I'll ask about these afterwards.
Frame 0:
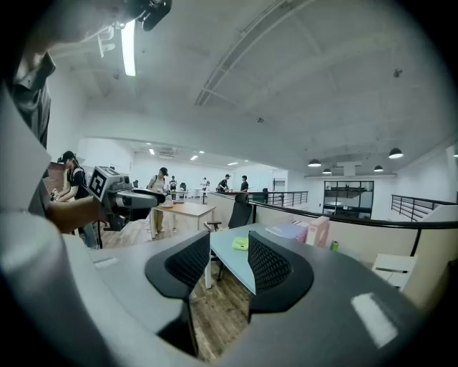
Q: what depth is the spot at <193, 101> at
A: Close to 2.39 meters.
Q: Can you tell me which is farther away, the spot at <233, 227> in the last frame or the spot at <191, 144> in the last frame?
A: The spot at <191, 144> in the last frame is further away.
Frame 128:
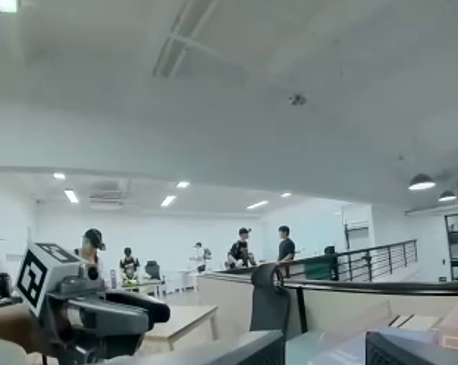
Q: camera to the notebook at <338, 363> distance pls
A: It's roughly 0.29 meters from the lens.
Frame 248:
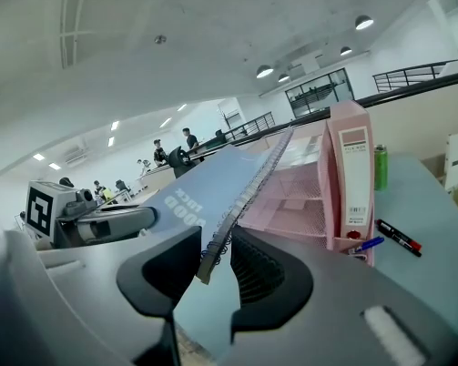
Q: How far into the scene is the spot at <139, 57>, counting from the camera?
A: Approximately 1.70 meters.
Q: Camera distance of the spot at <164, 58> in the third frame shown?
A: The spot at <164, 58> in the third frame shown sits about 2.07 meters away.
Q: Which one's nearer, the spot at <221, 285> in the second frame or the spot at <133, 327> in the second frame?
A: Should be the spot at <133, 327> in the second frame.
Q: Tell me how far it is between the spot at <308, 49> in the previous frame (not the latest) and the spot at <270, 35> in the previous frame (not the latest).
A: Straight line: 0.48 meters.
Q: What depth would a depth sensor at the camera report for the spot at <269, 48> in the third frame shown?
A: It's 3.16 meters away.
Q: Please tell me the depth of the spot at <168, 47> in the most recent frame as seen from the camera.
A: Approximately 1.93 meters.
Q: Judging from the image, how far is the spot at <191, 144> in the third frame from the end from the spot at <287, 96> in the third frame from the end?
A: Around 2.81 meters, point to point.
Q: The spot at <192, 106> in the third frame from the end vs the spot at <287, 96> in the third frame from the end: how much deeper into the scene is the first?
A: Approximately 0.38 meters.
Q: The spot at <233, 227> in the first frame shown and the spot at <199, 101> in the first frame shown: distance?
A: Somewhere around 2.96 meters.
